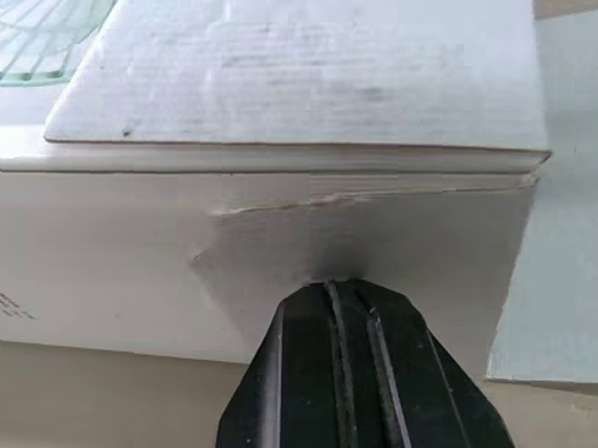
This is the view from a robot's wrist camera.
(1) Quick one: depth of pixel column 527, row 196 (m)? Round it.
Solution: 0.08 m.
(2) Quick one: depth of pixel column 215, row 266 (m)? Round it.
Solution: 0.10 m.
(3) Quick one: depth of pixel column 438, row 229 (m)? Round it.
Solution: 0.08 m.
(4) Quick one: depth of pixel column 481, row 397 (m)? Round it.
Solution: 0.06 m.
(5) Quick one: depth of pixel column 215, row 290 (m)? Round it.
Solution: 0.11 m.
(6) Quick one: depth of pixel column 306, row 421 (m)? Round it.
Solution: 0.06 m.
